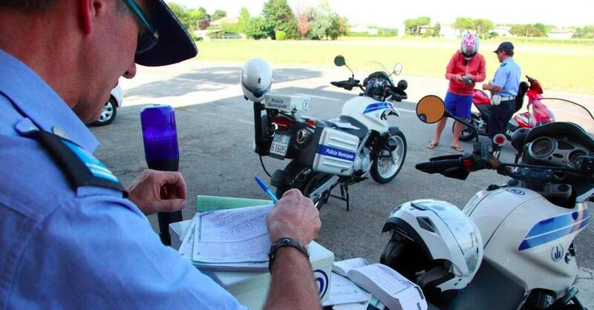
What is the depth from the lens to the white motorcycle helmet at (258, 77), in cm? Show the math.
Opposite edges: (256, 57), (256, 102)
True span parallel to the image plane ≈ 38.2 cm
Apparent span = 102 − 57 = 45 px
Focal length ≈ 420 px
Depth = focal length × true span / apparent span = 420 × 38.2 / 45 = 356.5 cm
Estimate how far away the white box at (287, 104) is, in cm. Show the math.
Opposite edges: (264, 102), (309, 104)
True span parallel to the image plane ≈ 39.7 cm
Apparent span = √((309 − 264)² + (104 − 102)²) = 45 px
Depth = focal length × true span / apparent span = 420 × 39.7 / 45 = 370.5 cm
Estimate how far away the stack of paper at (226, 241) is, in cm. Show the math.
Opposite edges: (181, 243), (270, 243)
True span parallel to the image plane ≈ 26.4 cm
Apparent span = 270 − 181 = 89 px
Depth = focal length × true span / apparent span = 420 × 26.4 / 89 = 124.6 cm
